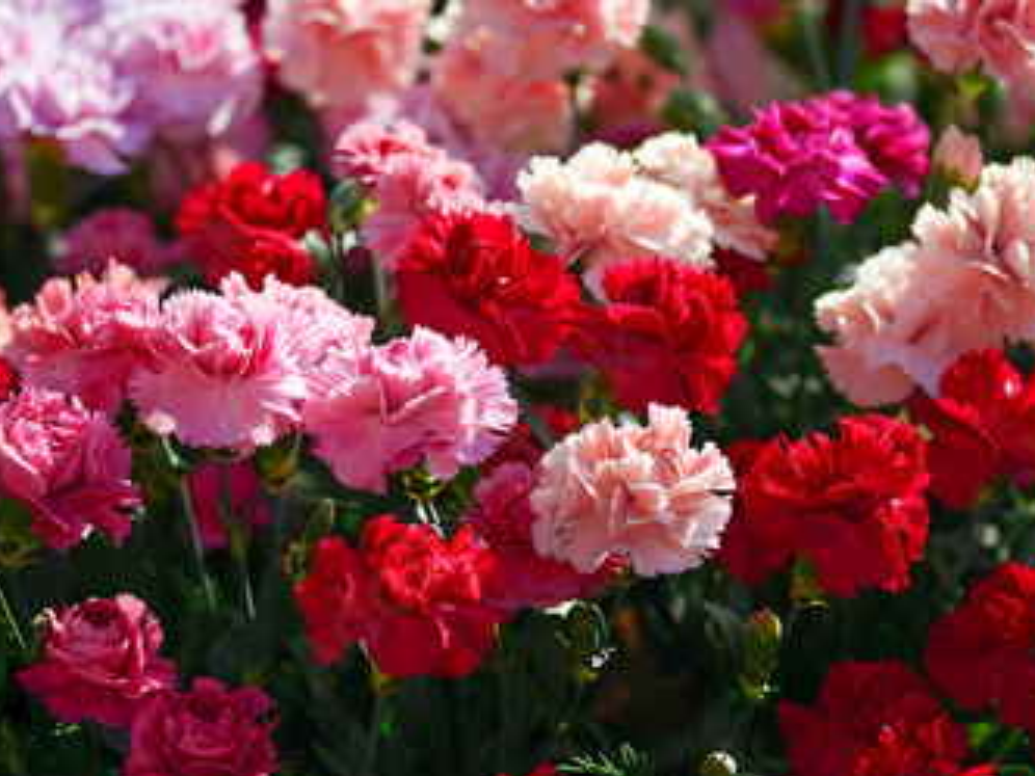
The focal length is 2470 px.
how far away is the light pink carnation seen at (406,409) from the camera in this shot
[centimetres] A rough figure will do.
About 69 cm.
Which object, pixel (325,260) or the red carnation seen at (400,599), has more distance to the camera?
Pixel (325,260).
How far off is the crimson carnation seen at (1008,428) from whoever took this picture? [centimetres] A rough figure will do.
About 74 cm.
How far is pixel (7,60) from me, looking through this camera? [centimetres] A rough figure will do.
About 97 cm.
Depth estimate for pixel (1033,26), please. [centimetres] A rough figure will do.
About 84 cm.
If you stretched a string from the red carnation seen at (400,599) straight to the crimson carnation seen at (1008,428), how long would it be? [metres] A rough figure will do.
About 0.20 m.
